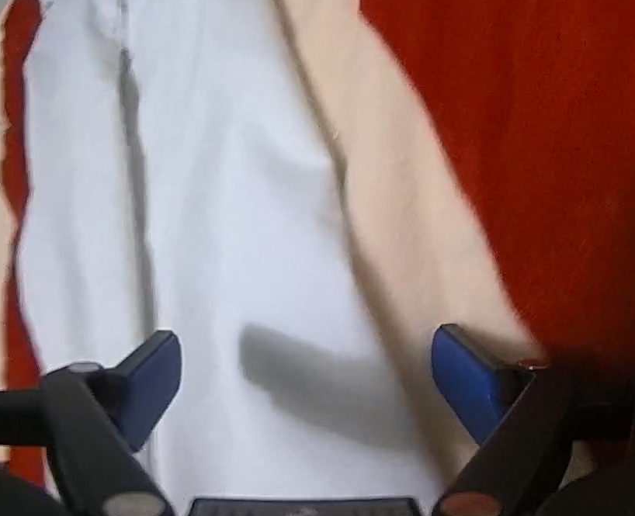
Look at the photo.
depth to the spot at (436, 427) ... 6 inches
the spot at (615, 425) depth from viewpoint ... 3 inches
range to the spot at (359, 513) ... 2 inches
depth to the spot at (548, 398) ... 3 inches
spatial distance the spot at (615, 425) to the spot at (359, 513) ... 2 inches
